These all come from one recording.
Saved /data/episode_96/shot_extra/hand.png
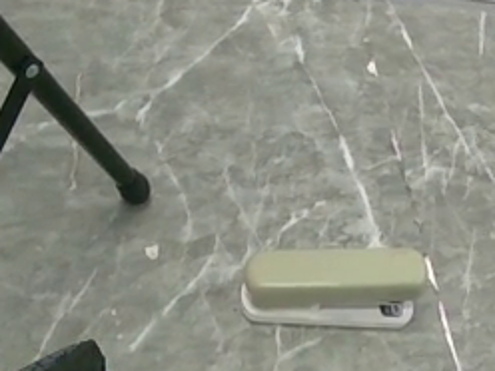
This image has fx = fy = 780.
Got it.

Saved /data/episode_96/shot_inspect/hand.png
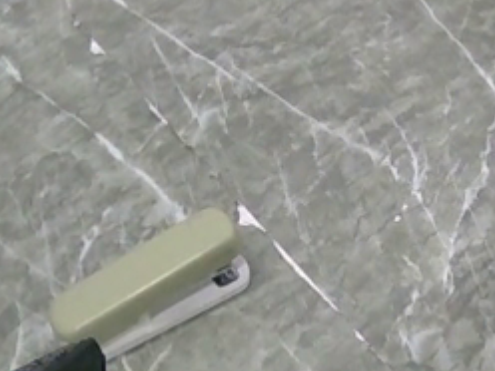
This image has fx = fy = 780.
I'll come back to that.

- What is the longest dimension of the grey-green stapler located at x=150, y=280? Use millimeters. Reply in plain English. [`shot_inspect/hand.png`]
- 101 mm, roughly.
